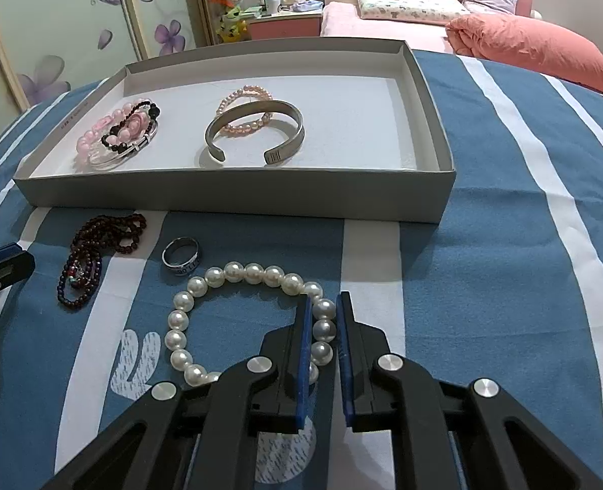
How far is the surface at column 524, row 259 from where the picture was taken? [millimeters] The surface at column 524, row 259 sits about 131 millimeters away.
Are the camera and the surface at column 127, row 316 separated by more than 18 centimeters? No
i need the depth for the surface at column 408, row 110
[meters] Approximately 0.211 meters.
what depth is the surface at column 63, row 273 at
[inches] It's roughly 6.0 inches from the lens.
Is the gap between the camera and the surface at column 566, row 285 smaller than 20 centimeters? Yes
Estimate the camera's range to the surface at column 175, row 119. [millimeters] Looks like 242 millimeters.
